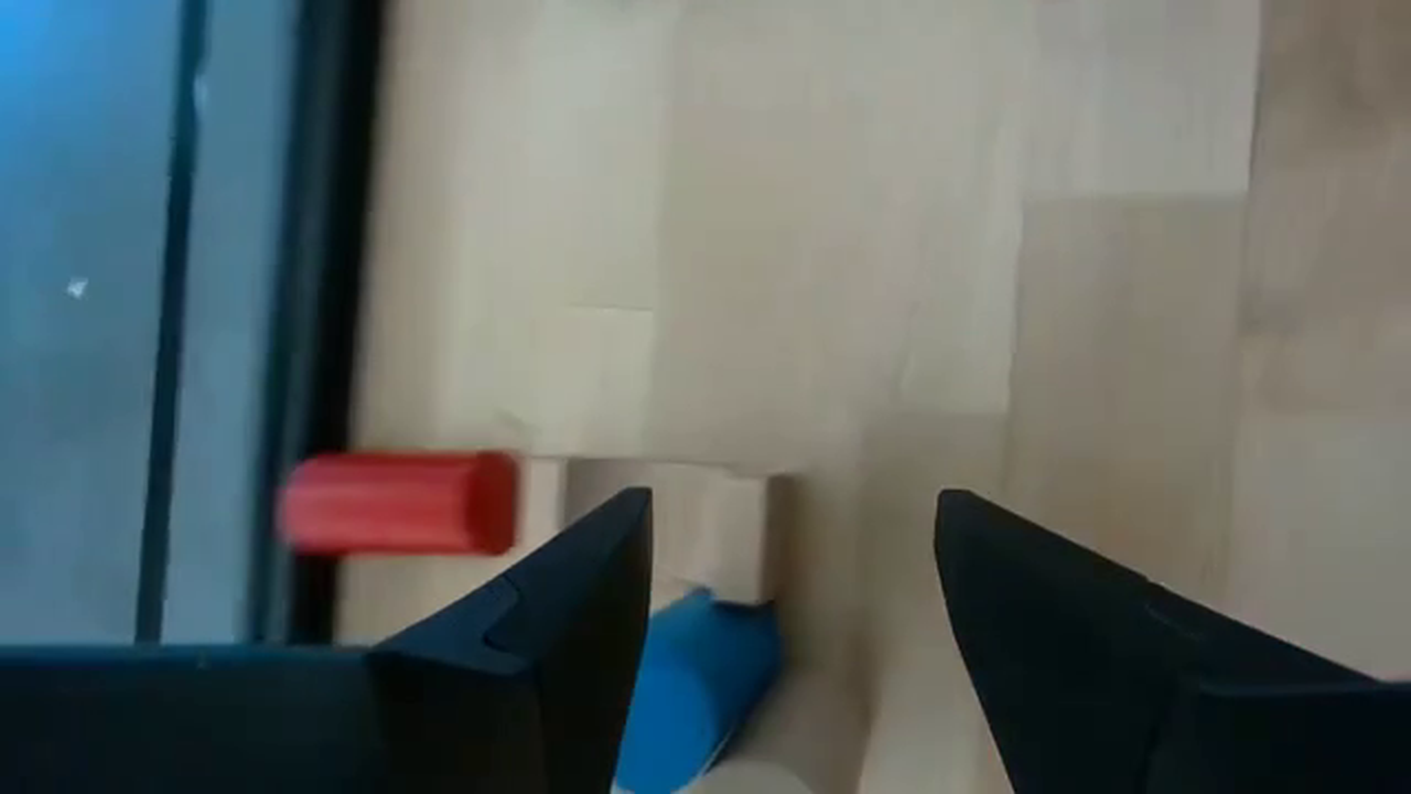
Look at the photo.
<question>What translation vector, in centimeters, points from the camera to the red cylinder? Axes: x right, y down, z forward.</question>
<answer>(-7.4, 2.5, 18.2)</answer>
